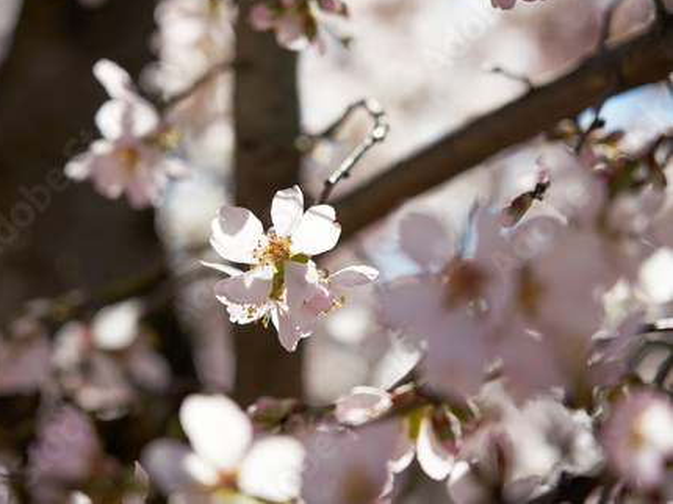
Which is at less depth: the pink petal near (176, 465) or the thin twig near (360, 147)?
pink petal

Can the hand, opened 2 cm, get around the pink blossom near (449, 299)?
nope

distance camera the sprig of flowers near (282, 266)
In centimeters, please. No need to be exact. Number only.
25

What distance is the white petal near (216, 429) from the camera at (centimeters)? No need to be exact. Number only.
22

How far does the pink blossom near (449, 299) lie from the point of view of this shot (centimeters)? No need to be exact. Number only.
21

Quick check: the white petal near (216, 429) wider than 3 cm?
nope

